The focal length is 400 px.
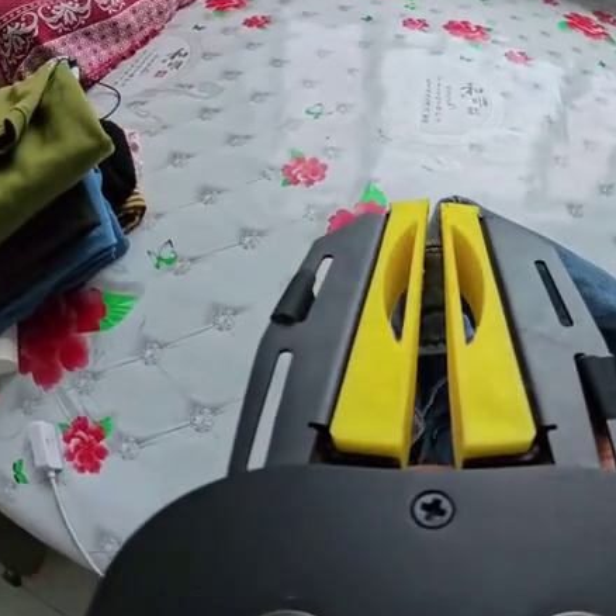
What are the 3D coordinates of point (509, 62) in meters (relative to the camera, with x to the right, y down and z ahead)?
(0.504, -0.637, 0.798)

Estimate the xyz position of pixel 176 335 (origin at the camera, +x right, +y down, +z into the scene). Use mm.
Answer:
(-191, 45, 584)

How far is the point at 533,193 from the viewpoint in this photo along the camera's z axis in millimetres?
622

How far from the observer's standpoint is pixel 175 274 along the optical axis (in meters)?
0.62

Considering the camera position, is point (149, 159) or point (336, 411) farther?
point (149, 159)

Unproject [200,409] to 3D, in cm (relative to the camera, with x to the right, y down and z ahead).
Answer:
(-14.7, 13.7, 53.9)

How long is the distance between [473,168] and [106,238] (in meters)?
0.63

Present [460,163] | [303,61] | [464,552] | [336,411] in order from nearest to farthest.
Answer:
[464,552] → [336,411] → [460,163] → [303,61]

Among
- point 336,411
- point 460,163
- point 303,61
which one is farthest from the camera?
point 303,61

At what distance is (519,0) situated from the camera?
0.95m

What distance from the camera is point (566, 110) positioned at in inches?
28.00

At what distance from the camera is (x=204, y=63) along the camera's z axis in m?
0.86

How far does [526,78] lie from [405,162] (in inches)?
18.99

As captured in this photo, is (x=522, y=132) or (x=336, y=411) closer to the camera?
(x=336, y=411)

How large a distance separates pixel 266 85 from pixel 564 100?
735mm

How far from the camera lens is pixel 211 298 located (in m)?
0.60

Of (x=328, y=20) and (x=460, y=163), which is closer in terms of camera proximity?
(x=460, y=163)

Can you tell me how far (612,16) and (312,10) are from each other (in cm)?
121.9

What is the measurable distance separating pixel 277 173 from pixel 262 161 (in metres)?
0.04

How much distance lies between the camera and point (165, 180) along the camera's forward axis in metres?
0.71

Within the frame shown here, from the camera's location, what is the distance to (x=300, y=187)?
2.210 feet

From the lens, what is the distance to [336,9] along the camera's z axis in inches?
37.10

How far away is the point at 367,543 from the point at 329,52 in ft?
3.36
